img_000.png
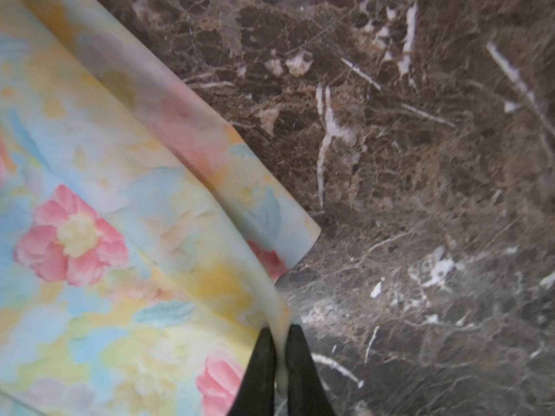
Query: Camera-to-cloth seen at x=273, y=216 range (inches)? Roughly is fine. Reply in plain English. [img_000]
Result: Roughly 6 in.
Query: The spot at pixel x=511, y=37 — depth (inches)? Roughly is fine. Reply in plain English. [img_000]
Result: I'd say 6 in.
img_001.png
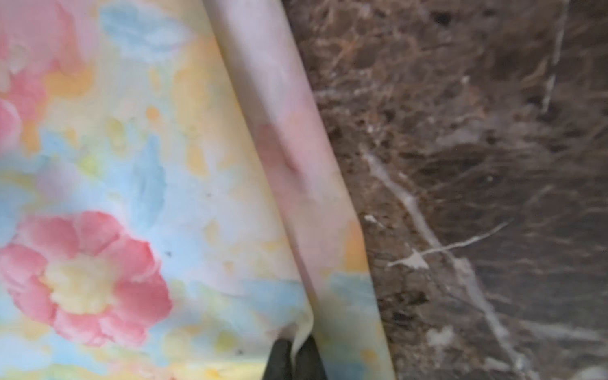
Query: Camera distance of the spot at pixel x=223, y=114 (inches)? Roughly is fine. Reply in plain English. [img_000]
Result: Its depth is about 6 in.
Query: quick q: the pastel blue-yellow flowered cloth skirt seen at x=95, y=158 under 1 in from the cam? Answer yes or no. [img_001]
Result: no
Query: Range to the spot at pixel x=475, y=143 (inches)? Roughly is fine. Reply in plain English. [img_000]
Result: I'd estimate 6 in.
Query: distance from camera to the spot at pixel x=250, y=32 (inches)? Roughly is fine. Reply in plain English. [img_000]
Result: About 5 in.
